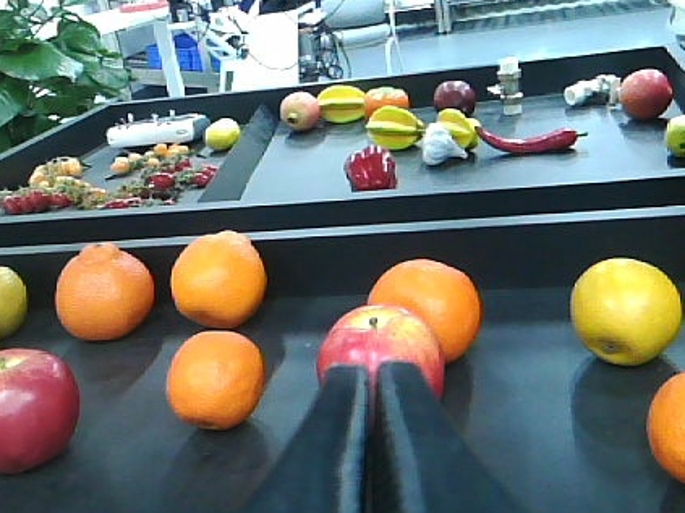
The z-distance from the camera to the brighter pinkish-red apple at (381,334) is 59.5 cm.
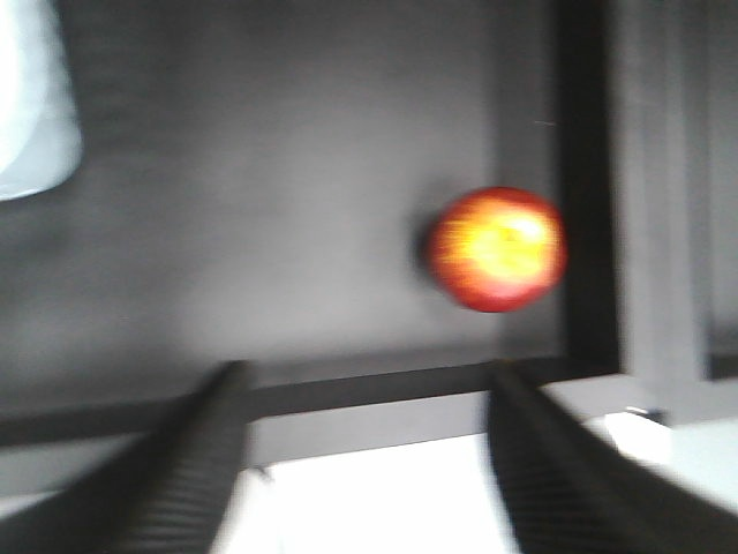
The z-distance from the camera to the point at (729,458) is 41.6 cm.
